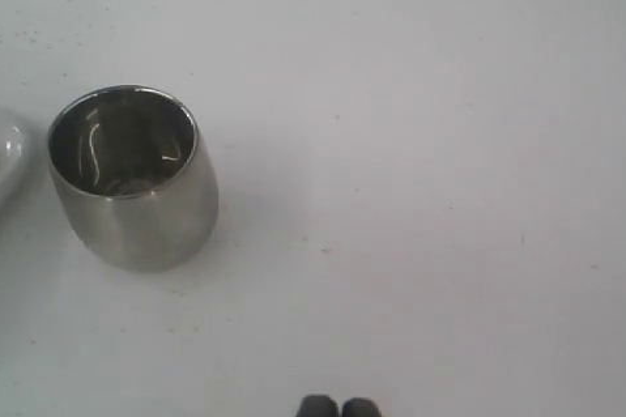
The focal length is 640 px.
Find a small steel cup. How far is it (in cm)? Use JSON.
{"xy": [133, 177], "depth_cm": 39.5}
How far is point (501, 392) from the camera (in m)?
0.35
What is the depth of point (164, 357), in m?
0.36
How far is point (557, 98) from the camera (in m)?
0.48
